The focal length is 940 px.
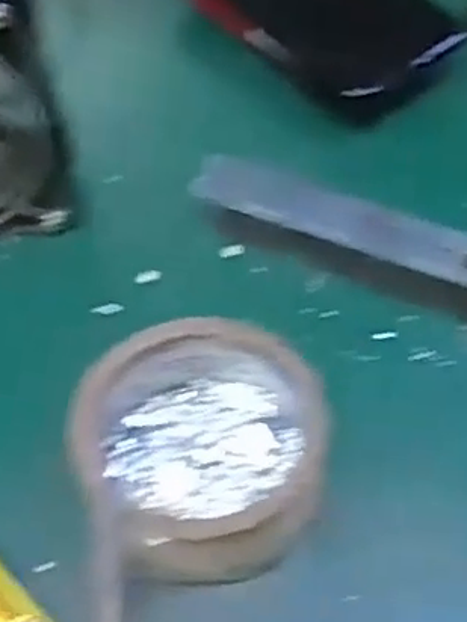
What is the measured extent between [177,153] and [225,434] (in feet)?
0.51

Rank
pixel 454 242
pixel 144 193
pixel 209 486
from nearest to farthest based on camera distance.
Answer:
pixel 209 486 → pixel 454 242 → pixel 144 193

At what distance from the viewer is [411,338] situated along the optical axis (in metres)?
0.39

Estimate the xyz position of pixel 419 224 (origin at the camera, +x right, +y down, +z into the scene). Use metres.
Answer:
(0.078, -0.037, 0.393)

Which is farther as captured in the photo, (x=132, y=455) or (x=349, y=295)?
(x=349, y=295)

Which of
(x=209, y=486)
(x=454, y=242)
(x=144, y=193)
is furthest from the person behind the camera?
(x=144, y=193)

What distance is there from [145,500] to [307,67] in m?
0.24

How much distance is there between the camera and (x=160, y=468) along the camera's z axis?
0.35m

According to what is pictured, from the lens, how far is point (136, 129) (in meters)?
0.46

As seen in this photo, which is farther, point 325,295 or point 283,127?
point 283,127

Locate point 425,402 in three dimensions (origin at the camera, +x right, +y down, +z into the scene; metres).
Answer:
(0.078, 0.037, 0.375)

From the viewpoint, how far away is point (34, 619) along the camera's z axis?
305 mm

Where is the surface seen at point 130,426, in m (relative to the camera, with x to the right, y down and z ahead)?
(-0.039, 0.044, 0.361)

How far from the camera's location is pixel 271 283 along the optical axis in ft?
1.34

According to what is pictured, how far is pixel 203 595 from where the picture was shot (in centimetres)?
34.3

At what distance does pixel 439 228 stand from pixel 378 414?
0.08m

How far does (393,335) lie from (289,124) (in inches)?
4.89

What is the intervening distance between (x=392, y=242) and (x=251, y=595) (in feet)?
0.50

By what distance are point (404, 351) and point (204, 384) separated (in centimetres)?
8.4

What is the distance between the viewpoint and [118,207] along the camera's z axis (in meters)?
0.43

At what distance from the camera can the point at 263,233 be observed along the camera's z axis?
16.52 inches

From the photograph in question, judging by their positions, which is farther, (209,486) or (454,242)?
(454,242)

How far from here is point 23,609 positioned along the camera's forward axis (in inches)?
12.09
